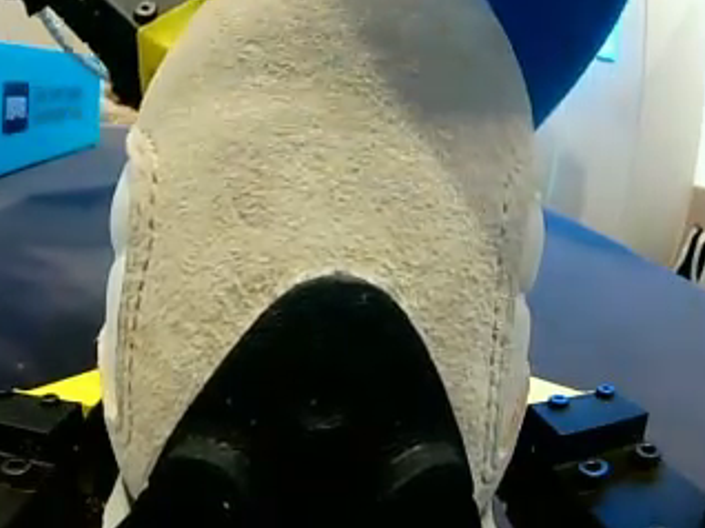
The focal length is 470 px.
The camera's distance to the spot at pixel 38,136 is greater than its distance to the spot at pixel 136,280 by 0.39 m.
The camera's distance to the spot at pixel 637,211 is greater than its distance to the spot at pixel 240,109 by 2.29 m.
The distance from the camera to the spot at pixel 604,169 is 2.19 m.
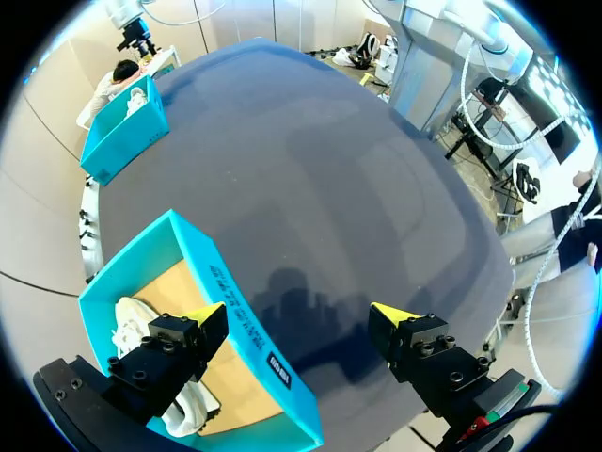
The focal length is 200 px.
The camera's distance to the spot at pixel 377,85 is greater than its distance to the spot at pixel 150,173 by 1.36 m.
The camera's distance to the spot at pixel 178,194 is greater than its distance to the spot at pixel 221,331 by 0.29 m.
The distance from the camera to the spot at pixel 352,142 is 0.44 m.
